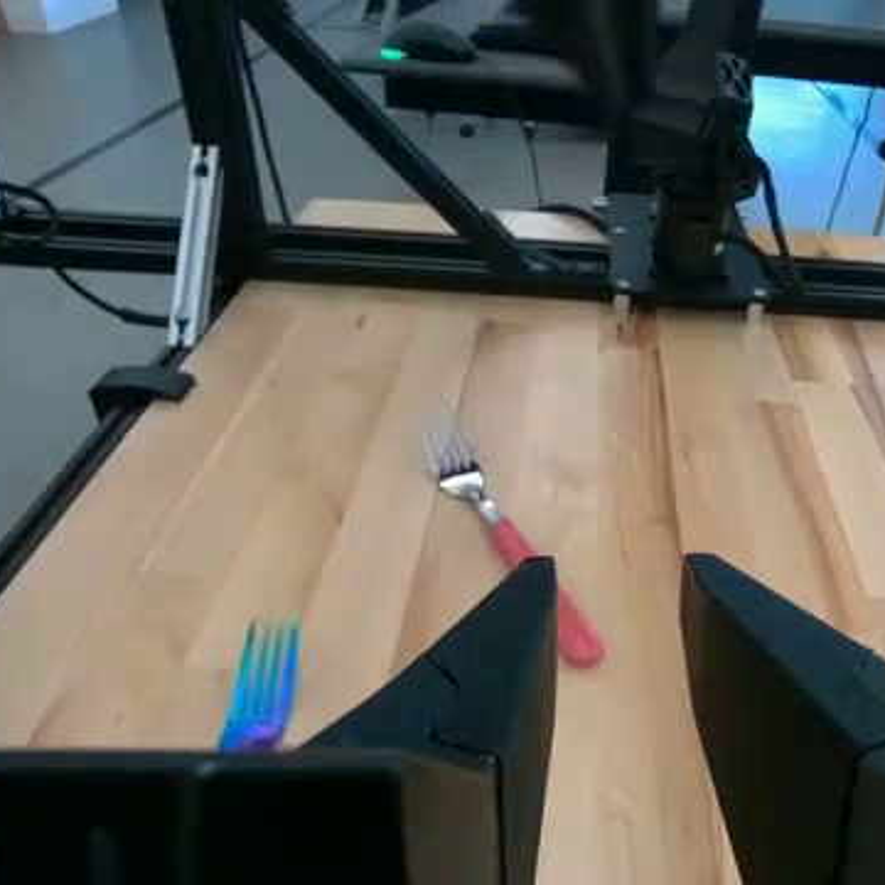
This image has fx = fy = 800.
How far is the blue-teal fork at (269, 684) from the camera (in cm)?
36.2
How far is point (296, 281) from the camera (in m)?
0.650
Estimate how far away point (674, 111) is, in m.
0.546
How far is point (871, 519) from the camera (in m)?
0.455
